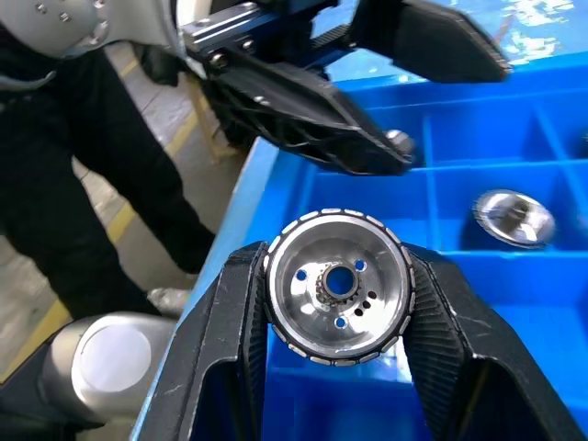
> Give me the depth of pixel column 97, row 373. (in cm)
It's roughly 29.6 centimeters from the lens.
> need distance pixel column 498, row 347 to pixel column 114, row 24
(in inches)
Best guess: 7.7 inches.
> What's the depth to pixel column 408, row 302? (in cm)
The depth is 8.0 centimeters.
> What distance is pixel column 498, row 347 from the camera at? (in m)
Approximately 0.060 meters.
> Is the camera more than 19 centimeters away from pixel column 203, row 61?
no
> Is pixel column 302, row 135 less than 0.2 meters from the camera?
yes
